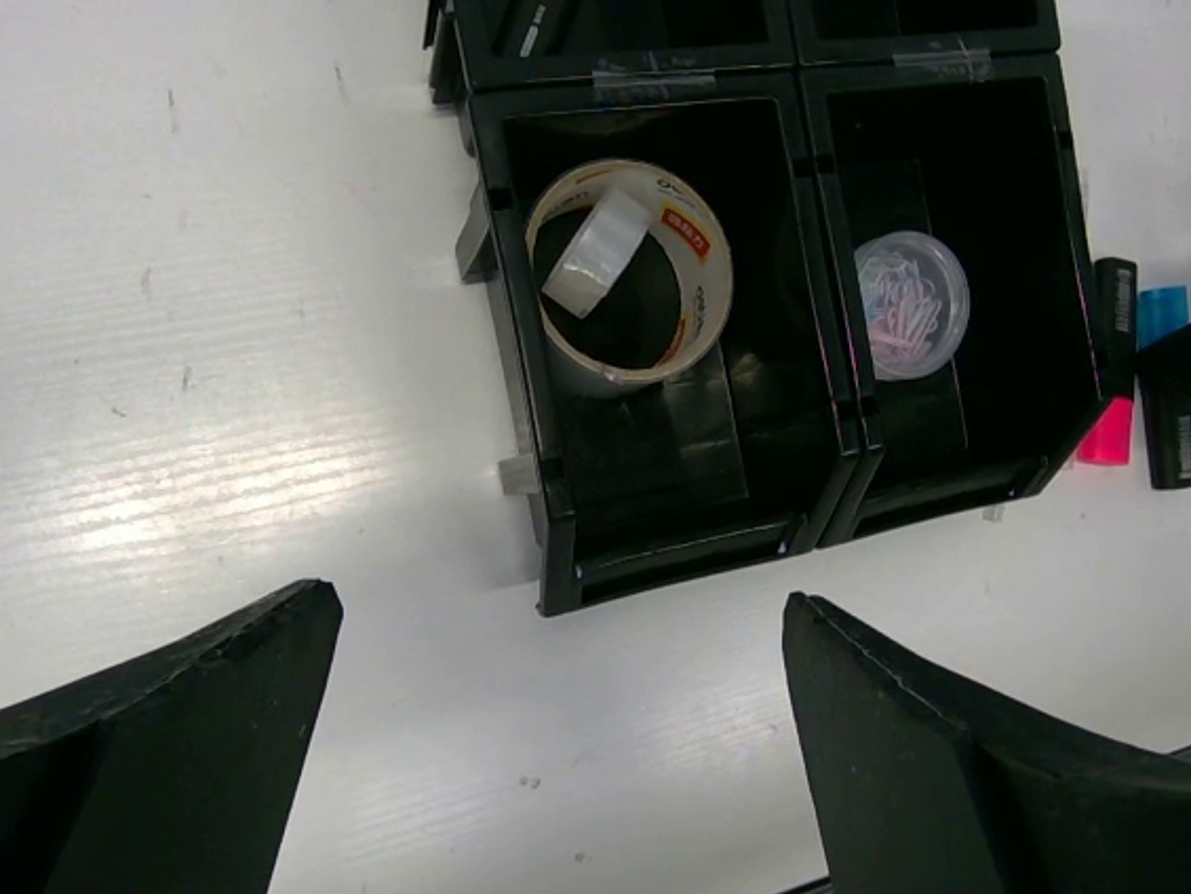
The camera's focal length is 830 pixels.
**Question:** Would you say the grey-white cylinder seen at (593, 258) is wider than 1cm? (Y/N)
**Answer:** Y

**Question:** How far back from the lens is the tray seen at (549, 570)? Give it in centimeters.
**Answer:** 29.5cm

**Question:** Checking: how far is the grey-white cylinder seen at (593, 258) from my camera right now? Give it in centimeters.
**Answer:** 30.2cm

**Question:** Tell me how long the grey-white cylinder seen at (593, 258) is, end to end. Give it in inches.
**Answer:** 1.8in

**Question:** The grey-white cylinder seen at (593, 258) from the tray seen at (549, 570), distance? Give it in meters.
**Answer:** 0.115m

